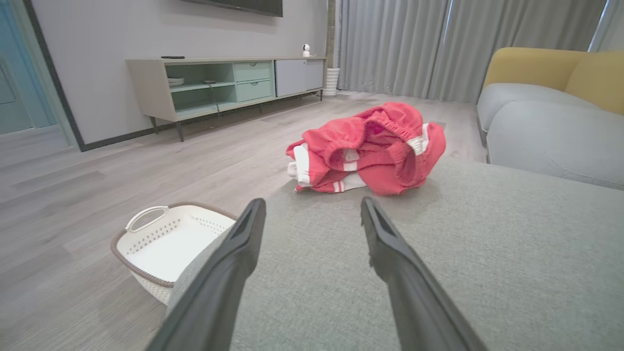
(1) distance the garment and the TV cabinet
Use mm. Format: JSON
Solution: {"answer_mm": 1813}
(2) Give me the longest visible dimension of the garment. Use mm. Format: JSON
Solution: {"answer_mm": 214}
(3) Which of these two is further from the camera: the TV cabinet, the garment? Format: JSON
Solution: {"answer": "TV cabinet"}
